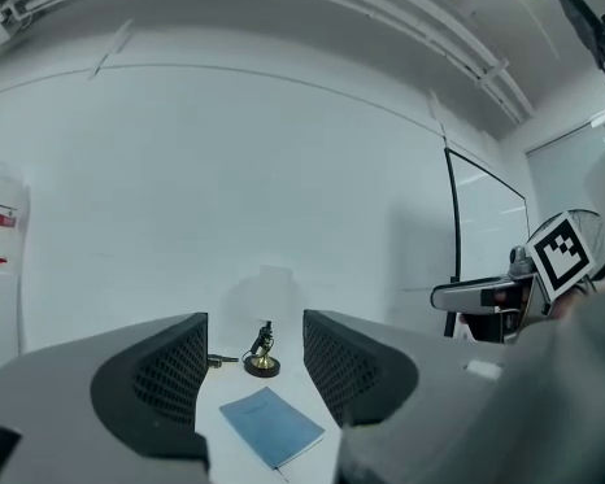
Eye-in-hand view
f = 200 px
Prompt: Point (90, 291) and point (217, 51): which of them is farther from the lens?
Response: Point (217, 51)

Prompt: Depth-wise, which is further back, point (392, 213) or point (212, 108)?
Response: Point (392, 213)

Prompt: how much behind point (162, 177) is point (397, 49)
Response: 26.7 inches

Prompt: Point (397, 49) to point (212, 108), how far?
Response: 77.4 inches

